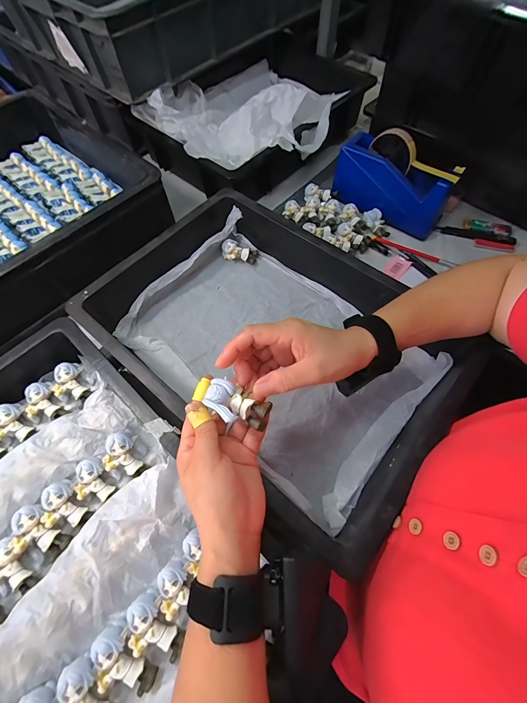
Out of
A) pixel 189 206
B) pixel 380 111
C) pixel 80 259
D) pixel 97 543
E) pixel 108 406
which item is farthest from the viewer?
pixel 189 206

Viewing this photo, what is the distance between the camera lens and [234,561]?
21.1 centimetres

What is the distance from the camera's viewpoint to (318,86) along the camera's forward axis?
0.635 metres

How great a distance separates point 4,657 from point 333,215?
671mm

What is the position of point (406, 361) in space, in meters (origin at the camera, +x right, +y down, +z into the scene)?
(0.201, 0.014, 0.422)

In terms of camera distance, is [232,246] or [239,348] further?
[232,246]

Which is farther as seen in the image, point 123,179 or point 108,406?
point 123,179

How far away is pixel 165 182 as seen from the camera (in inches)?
25.39

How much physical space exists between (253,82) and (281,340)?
717 millimetres

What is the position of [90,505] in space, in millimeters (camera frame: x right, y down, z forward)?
(-192, 171, 334)

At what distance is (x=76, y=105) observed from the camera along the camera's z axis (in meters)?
0.688

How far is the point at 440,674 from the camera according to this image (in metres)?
0.173

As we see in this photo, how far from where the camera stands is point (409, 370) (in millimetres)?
419

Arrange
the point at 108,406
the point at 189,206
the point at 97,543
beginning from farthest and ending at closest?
the point at 189,206
the point at 108,406
the point at 97,543

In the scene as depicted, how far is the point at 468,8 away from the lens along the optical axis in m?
0.318

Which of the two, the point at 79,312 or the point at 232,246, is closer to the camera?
the point at 79,312

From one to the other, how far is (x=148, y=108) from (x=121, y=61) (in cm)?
8.0

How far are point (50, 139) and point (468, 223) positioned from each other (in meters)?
0.808

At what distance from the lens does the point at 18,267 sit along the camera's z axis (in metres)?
0.391

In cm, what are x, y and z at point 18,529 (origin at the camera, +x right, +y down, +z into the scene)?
(-24.3, 17.7, 29.9)

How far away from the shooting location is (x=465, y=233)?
50.0cm

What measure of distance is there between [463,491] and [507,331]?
16.3 cm

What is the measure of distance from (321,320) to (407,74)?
352mm
